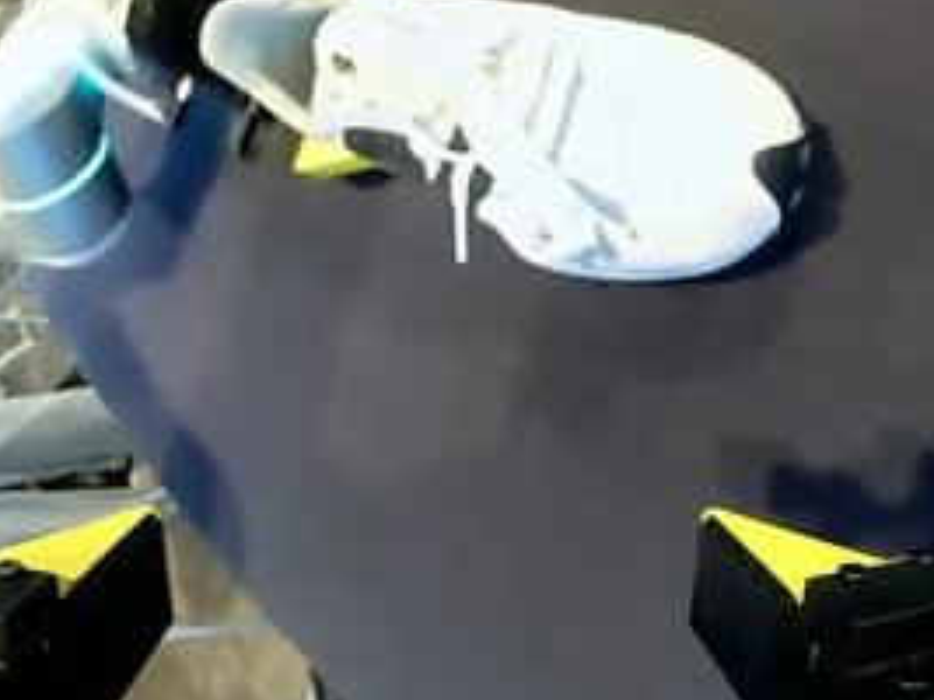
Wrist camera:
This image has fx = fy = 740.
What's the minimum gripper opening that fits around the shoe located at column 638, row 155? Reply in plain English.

3.6 inches or so.

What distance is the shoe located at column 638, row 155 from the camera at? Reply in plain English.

9.8 inches.

